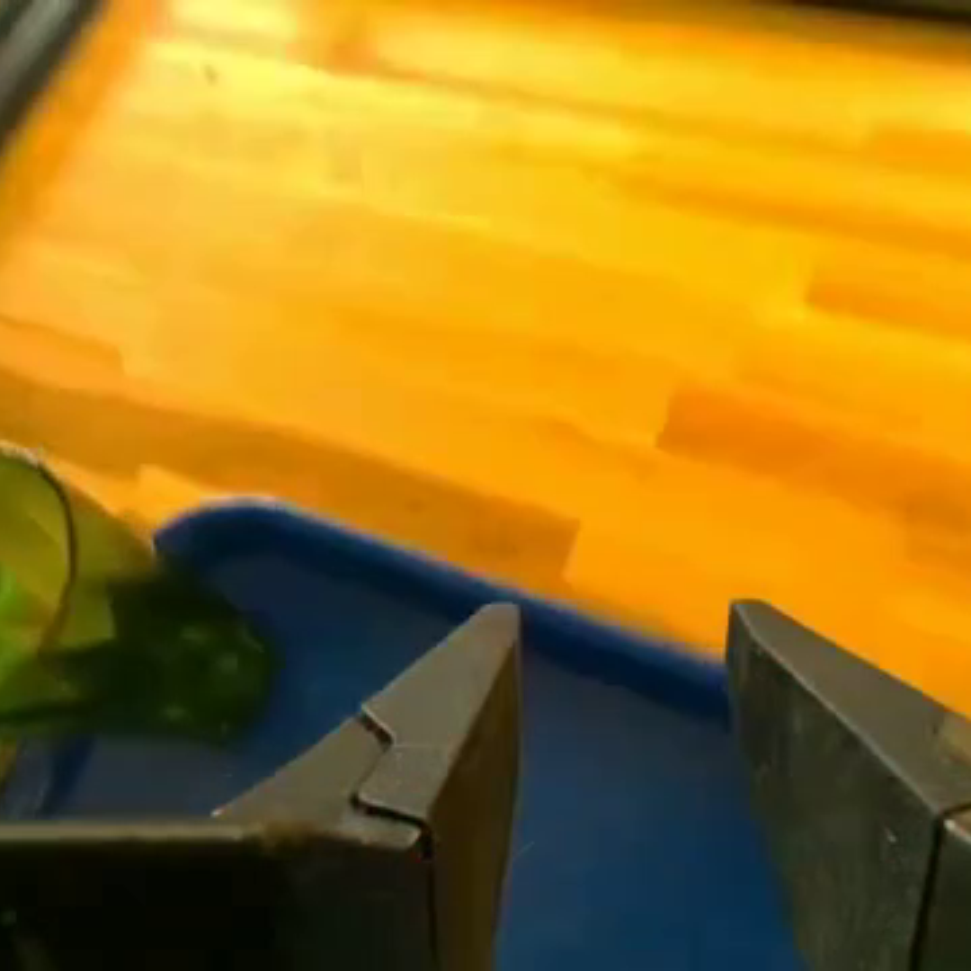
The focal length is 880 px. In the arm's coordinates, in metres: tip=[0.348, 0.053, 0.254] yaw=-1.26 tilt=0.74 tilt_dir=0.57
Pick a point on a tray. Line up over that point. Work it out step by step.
Tray: at (645, 891)
Where the gripper would land: (723, 753)
Gap right in the image ≈ -0.033 m
Gap up in the image ≈ -0.053 m
Image right, in the arm's axes = (cos(yaw), sin(yaw)) = (cos(-1.26), sin(-1.26)) = (0.306, -0.952)
Image up, in the arm's axes = (-sin(yaw), cos(yaw)) = (0.952, 0.306)
Move = gap right × image right + gap up × image up = -0.033 × (0.306, -0.952) + (-0.053) × (0.952, 0.306) = (-0.061, 0.015) m
Goal = tip + move = (0.348, 0.053) + (-0.061, 0.015) = (0.287, 0.068) m
Length of the move = √((-0.061)² + 0.015²) = 0.063 m
Already lined up (within 0.02 m)? 0.063 ≥ 0.02, so no
